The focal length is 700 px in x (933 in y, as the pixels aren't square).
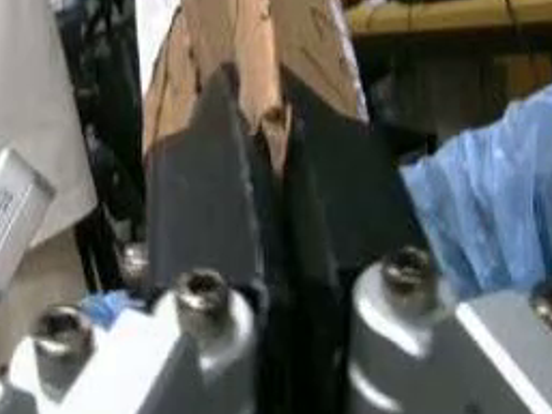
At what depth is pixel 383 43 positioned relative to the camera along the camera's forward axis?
162.4cm

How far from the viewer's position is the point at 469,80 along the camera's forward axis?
176.5 cm

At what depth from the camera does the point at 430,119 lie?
1.848 meters

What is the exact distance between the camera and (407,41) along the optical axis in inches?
60.54

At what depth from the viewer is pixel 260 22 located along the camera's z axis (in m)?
0.128

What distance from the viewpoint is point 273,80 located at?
124 mm

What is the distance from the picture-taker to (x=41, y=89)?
2.288 feet

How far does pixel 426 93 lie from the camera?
184.2cm

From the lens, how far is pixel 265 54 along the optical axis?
0.125 metres
